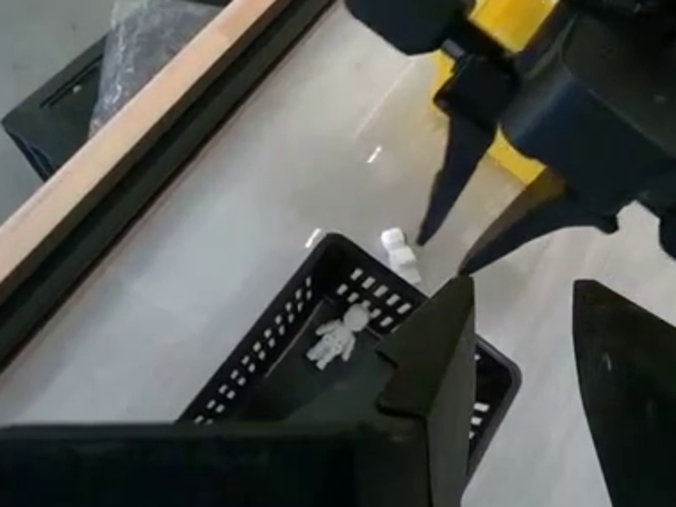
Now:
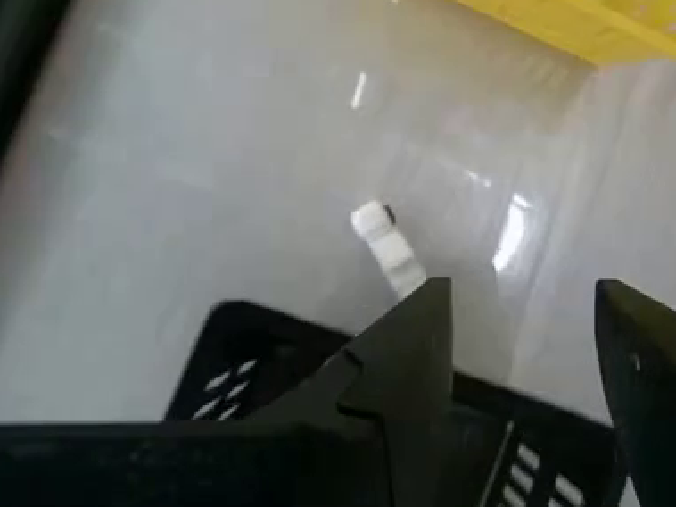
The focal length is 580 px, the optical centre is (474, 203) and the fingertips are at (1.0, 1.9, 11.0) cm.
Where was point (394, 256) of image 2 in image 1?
[402, 261]
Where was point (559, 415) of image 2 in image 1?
[492, 350]
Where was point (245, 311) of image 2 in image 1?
[341, 240]
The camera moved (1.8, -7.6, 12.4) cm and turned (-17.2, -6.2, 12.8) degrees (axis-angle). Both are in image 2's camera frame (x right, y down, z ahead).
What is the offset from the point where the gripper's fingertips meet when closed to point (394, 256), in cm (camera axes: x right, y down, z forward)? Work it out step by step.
Match in image 1: (402, 261)
Lens distortion: small
Without the rotation = (402, 261) rotated by (17.2, 6.2, -12.8) degrees = (460, 94)
Parallax in y = 94 − 256 = -162 px
Pixels from centre = 94 − 203 = -109 px
Depth = (focal length × move down − pixels from centre × move ahead) / parallax = (580 × (-7.6) − (-109) × 12.4) / (-162) = (-4408 − (-1351.6)) / (-162) = -3056.4 / (-162) = 18.9 cm
Right of the camera = (x − centre x) × depth / focal length = (394 − 474) × 18.9 / 580 = -2.6 cm
Down from the camera = (y − centre y) × depth / focal length = (256 − 203) × 18.9 / 580 = 1.7 cm
Offset = (right, down, depth) − fingertips = (-2.6, 1.7, 18.9) − (1.0, 1.9, 11.0) = (-3.6, -0.2, 7.9) cm
Between the fingers? no
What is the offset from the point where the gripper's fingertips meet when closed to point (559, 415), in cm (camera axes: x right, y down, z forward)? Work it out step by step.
Match in image 1: (492, 350)
Lens distortion: small
Without the rotation = (492, 350) rotated by (17.2, 6.2, -12.8) degrees = (566, 160)
Parallax in y = 160 − 415 = -255 px
Pixels from centre = 160 − 203 = -43 px
Depth = (focal length × move down − pixels from centre × move ahead) / parallax = (580 × (-7.6) − (-43) × 12.4) / (-255) = (-4408 − (-533.2)) / (-255) = -3874.8 / (-255) = 15.2 cm
Right of the camera = (x − centre x) × depth / focal length = (559 − 474) × 15.2 / 580 = 2.2 cm
Down from the camera = (y − centre y) × depth / focal length = (415 − 203) × 15.2 / 580 = 5.6 cm
Offset = (right, down, depth) − fingertips = (2.2, 5.6, 15.2) − (1.0, 1.9, 11.0) = (1.2, 3.7, 4.2) cm
Between the fingers? no
